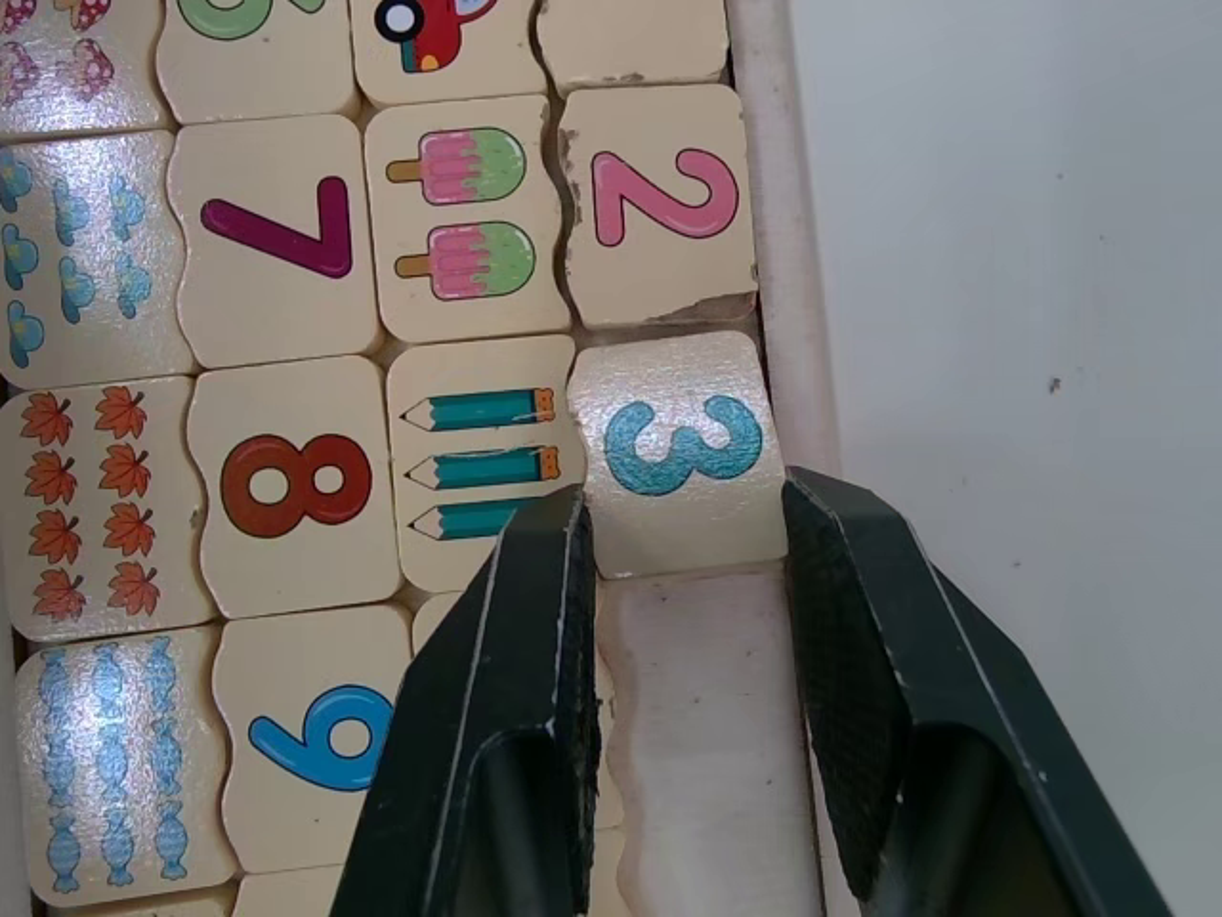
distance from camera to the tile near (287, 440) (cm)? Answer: 10.6
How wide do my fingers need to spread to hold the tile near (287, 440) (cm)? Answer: 2.5
